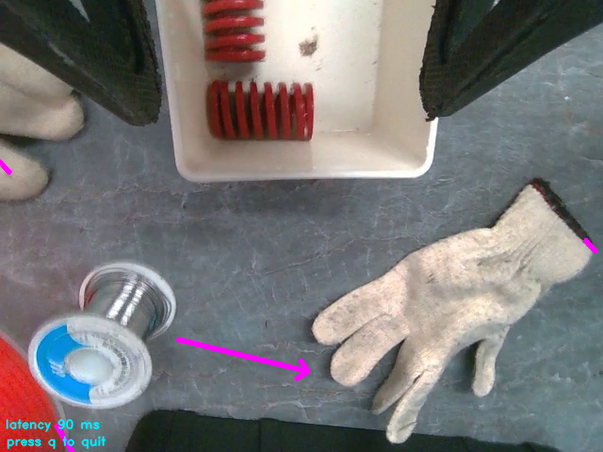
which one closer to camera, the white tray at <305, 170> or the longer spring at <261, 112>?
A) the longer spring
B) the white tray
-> B
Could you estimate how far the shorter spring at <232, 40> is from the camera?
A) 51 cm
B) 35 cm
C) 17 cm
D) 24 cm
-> C
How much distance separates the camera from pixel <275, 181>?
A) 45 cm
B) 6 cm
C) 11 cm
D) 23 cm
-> D
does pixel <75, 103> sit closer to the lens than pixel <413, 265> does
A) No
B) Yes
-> B
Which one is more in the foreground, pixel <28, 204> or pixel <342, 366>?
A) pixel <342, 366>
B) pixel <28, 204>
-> B
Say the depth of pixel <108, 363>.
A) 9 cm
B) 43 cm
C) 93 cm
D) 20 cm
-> D
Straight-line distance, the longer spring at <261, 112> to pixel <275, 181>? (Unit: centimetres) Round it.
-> 5 cm
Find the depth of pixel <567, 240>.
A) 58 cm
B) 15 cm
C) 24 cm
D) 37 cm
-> C
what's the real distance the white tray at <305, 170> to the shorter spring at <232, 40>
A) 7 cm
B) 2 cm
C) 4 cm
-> A
